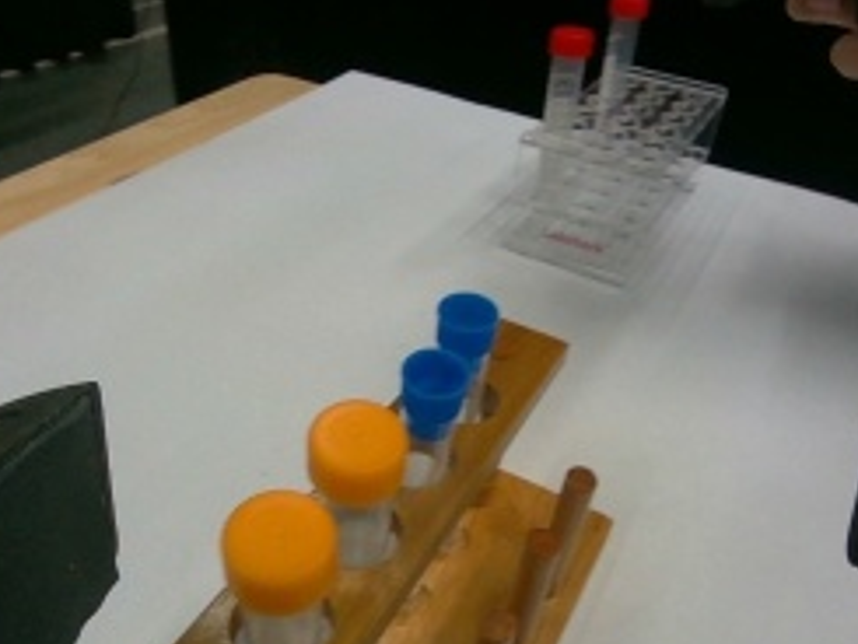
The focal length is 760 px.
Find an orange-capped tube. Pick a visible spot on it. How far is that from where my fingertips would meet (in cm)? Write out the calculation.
Where the fingertips would meet: pixel (474, 436), depth ≈ 11.4 cm
Orange-capped tube: pixel (278, 544), depth ≈ 13.4 cm
Ahead = object depth − fingertip depth = 13.4 − 11.4 = 2.0 cm
Right of the fingertips ≈ -3.3 cm
Down from the fingertips ≈ 2.0 cm
Total distance = √(ahead² + right² + down²) = √(2.0² + (-3.3)² + 2.0²) = 4.3 cm
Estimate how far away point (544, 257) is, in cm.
45.6
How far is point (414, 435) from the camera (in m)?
0.188
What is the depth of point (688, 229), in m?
0.501
